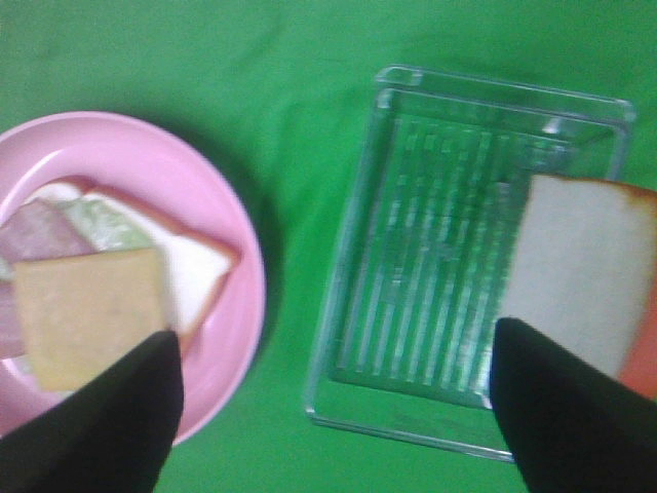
In the tool frame, what is the left/right and up/down move toward the plate at (x=119, y=151)? Roughly is fine. Use a full sentence.
The alignment correction needed for the plate at (x=119, y=151) in the gripper's frame is 126 mm left and 2 mm up.
